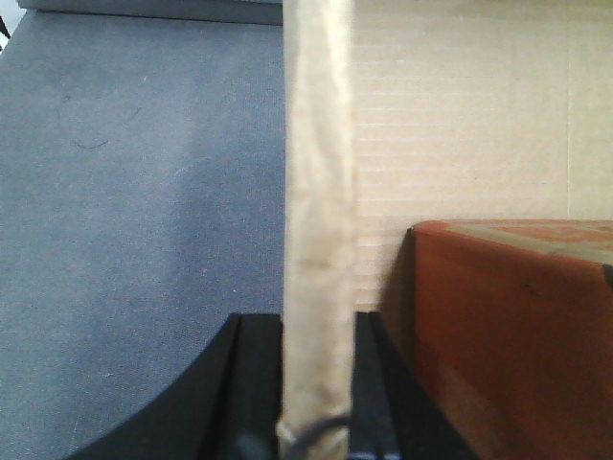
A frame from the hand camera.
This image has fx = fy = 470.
The point at (57, 370) sits 45.8 centimetres from the camera.
The reddish-brown box seen at (517, 326) sits 15.1 centimetres from the camera.
The point at (497, 431) sits 16.9 centimetres from the camera.
The point at (469, 402) sits 18.4 centimetres from the camera.
